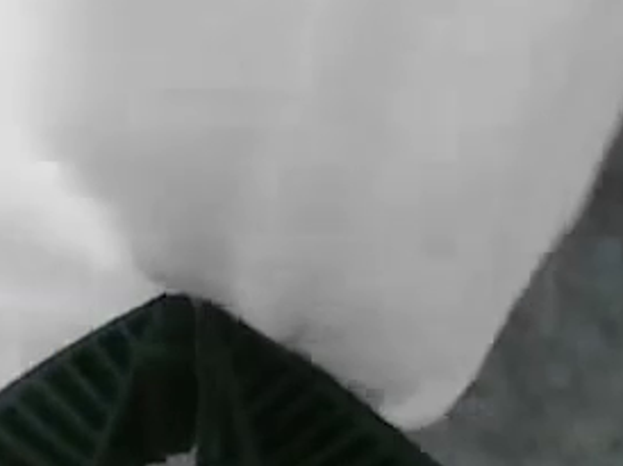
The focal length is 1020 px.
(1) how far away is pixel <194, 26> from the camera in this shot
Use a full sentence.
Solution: Judging by eye, pixel <194, 26> is 105 mm from the camera.
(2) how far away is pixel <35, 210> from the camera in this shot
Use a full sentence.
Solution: Judging by eye, pixel <35, 210> is 126 mm from the camera.
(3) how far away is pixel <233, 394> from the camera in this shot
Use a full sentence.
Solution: Judging by eye, pixel <233, 394> is 112 mm from the camera.
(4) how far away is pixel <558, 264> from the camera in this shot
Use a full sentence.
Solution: Judging by eye, pixel <558, 264> is 125 mm from the camera.
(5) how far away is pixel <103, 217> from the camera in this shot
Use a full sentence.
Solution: Judging by eye, pixel <103, 217> is 126 mm from the camera.
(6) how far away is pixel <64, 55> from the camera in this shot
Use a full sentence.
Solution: Judging by eye, pixel <64, 55> is 109 mm from the camera.
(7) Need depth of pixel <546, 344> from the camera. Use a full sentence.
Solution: The range from the camera to pixel <546, 344> is 135 mm.
